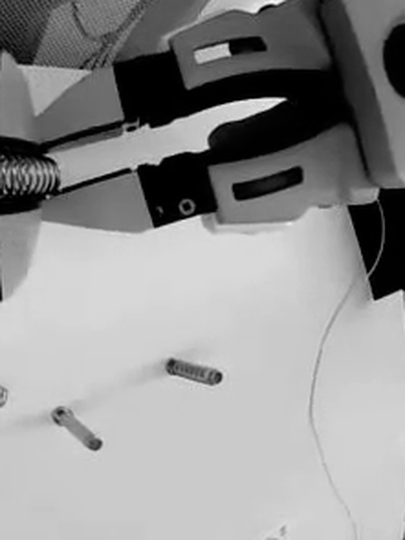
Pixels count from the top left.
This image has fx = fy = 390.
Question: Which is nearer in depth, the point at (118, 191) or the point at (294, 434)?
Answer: the point at (118, 191)

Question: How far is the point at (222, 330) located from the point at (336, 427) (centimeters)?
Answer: approximately 30.2 centimeters

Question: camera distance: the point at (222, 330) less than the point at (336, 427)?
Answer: yes

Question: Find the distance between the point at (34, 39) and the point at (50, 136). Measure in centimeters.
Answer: approximately 24.2 centimeters

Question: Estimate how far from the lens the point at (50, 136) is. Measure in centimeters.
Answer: approximately 11.7 centimeters

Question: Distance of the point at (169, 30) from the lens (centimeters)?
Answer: approximately 29.5 centimeters

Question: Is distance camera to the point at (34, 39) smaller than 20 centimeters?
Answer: no

